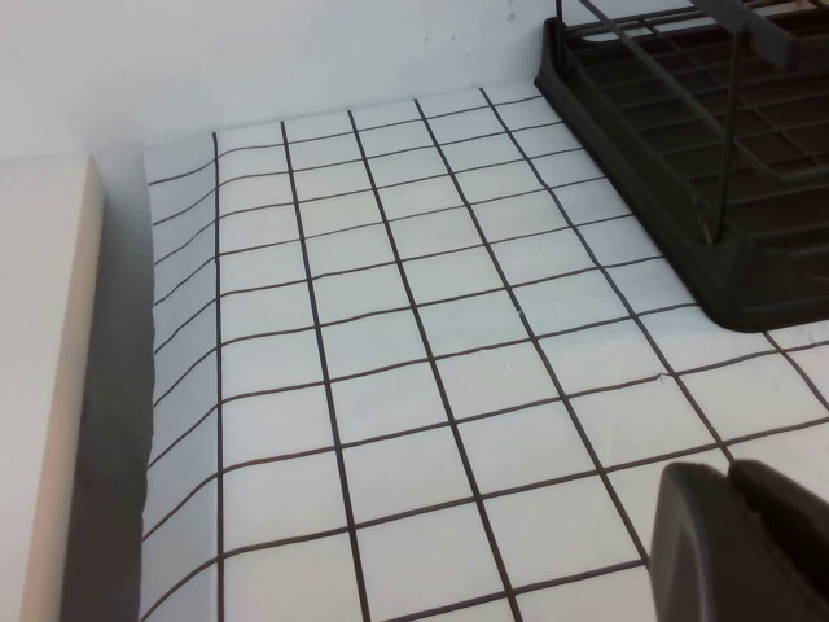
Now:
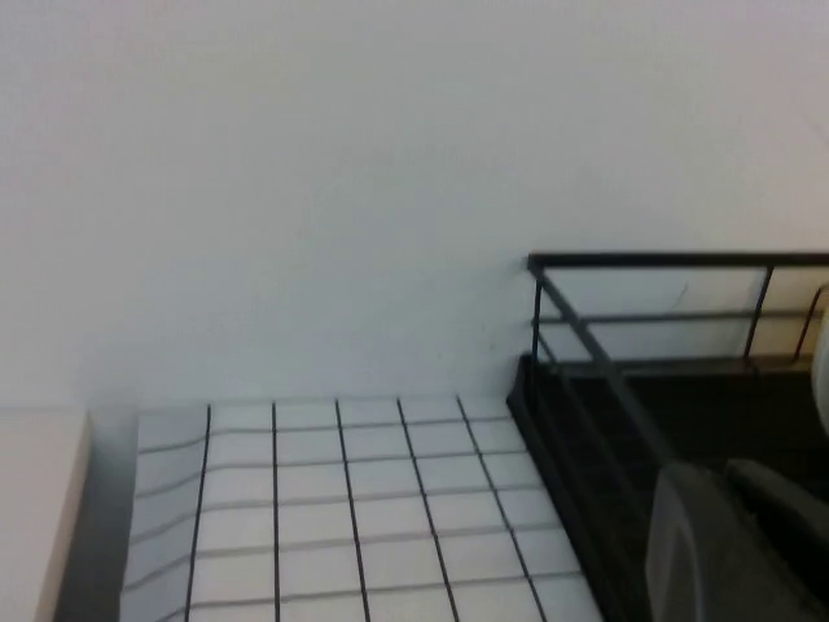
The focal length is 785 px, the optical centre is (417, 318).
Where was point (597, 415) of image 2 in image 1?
[637, 73]
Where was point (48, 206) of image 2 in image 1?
out of view
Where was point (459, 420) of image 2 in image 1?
[483, 107]
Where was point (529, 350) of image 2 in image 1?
[553, 15]
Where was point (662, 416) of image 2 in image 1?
[711, 63]
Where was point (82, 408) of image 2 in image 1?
[84, 154]
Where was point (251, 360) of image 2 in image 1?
[248, 73]
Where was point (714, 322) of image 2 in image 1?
out of view
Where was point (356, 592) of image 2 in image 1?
[390, 261]
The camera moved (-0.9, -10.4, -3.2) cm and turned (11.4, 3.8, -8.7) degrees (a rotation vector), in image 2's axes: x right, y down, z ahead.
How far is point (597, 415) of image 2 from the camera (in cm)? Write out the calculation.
Match in image 1: (637, 73)
Lens distortion: small
Corrected for the turn = (637, 73) rotated by (-11.4, -3.8, 8.7) degrees = (596, 268)
Shift in y = 268 - 415 = -147 px
Pixels from centre = 268 - 318 = -50 px
Depth = (focal length * move down - pixels from centre * move ahead) / shift = (785 * (-10.4) - (-50) * (-3.2)) / (-147) = (-8164 - 160) / (-147) = -8324 / (-147) = 56.6 cm
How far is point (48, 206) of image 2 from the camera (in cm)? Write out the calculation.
Match in image 1: out of view, so can't triangulate
Estimated depth ≈ 49.0 cm
